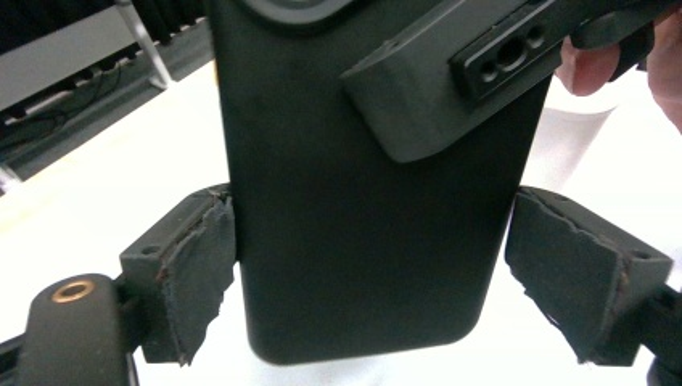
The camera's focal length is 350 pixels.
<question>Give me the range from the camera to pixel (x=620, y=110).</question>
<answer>Roughly 314mm from the viewpoint.</answer>
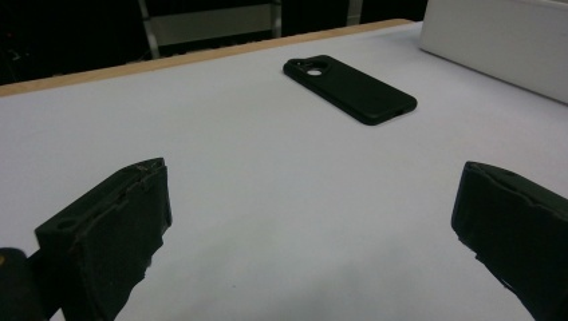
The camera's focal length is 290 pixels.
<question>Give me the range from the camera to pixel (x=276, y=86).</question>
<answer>Roughly 348mm from the viewpoint.</answer>
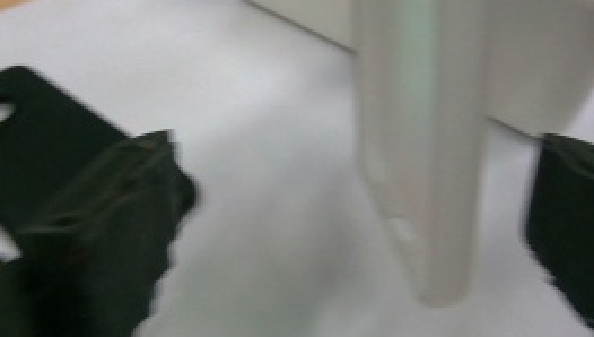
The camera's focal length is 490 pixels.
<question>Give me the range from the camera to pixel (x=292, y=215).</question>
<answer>Roughly 247mm from the viewpoint.</answer>
